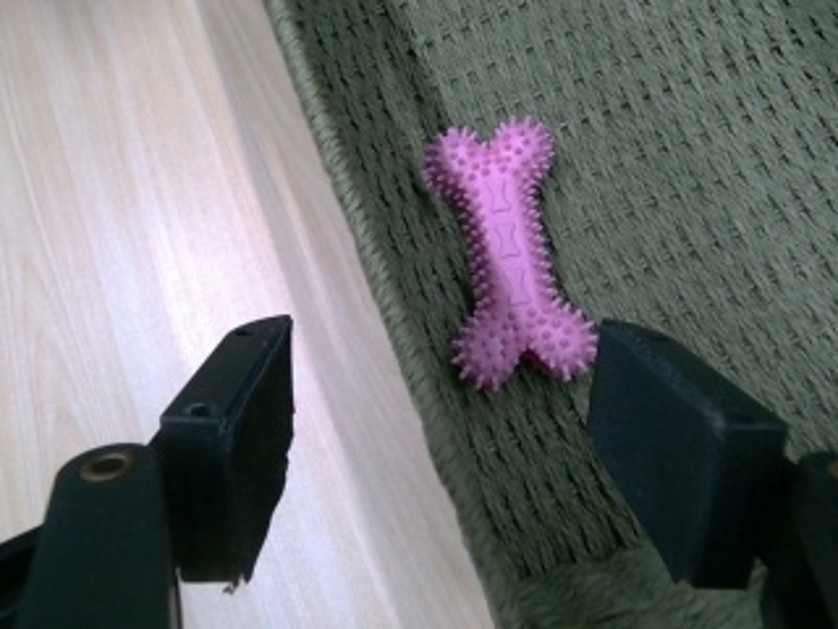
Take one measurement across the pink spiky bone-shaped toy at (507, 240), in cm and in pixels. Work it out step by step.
Physical span ≈ 9.6 cm
Endpoints: (492, 137), (526, 357)
Span in the image = √((526 − 492)² + (357 − 137)²) = 223 px
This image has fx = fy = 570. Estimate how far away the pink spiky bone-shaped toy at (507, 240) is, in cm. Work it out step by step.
Depth = focal length × physical span ÷ span in the image = 570 × 9.6 ÷ 223 = 24.5 cm
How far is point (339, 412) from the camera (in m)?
0.263
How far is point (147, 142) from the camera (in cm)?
30.8
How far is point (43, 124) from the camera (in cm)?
32.0
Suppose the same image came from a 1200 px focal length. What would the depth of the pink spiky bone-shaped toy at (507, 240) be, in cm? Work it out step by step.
Depth = focal length × physical span ÷ span in the image = 1200 × 9.6 ÷ 223 = 51.7 cm
